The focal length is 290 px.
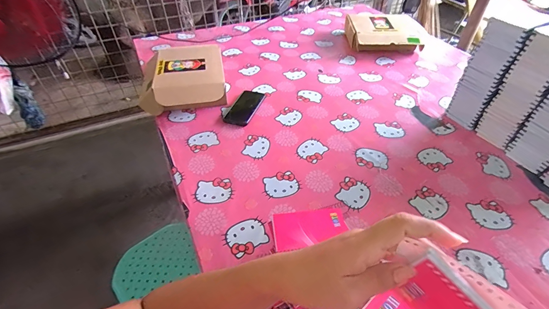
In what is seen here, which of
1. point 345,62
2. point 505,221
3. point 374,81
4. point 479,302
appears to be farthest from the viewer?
point 345,62

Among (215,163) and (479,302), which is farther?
(215,163)

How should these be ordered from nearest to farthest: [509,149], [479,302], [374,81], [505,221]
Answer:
1. [479,302]
2. [505,221]
3. [509,149]
4. [374,81]

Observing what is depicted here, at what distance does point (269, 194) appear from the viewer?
65.3 cm

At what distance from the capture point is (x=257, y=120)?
0.849 meters

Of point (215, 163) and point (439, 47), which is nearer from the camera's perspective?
point (215, 163)

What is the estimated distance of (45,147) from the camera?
1387 millimetres

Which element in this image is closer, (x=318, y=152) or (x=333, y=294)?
(x=333, y=294)

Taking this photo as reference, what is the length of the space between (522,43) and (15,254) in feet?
7.285

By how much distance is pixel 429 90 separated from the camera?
3.165 ft

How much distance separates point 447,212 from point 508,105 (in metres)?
0.341

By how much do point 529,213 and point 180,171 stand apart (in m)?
0.792

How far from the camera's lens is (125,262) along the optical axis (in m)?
0.827

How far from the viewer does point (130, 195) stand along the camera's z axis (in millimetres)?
1655

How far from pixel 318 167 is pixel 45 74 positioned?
1.282m

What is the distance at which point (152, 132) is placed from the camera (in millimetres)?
1503

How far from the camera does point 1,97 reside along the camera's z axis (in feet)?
4.019

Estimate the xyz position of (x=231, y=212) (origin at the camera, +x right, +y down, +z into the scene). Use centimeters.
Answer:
(-9.1, 12.4, 61.8)

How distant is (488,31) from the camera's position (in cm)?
68.6

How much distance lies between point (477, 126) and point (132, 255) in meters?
1.044

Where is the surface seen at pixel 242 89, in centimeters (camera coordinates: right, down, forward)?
(-10.5, -21.7, 97.4)

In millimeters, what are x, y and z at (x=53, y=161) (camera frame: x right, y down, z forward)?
(-999, 35, 1358)

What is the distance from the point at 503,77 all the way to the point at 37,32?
1.544 meters
